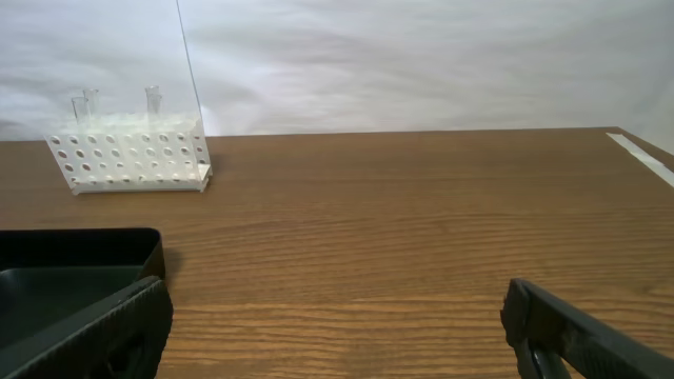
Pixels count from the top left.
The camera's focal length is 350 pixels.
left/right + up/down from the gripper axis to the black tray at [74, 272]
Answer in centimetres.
left 26 centimetres; down 16 centimetres
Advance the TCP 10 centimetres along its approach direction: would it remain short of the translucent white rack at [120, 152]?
yes
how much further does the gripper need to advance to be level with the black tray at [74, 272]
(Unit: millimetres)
185 millimetres
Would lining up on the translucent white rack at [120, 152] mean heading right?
no
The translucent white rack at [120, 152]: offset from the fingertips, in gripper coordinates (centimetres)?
left 28 centimetres; down 9 centimetres; forward 34 centimetres
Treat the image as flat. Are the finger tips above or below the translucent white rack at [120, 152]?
below
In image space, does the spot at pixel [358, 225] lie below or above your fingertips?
above
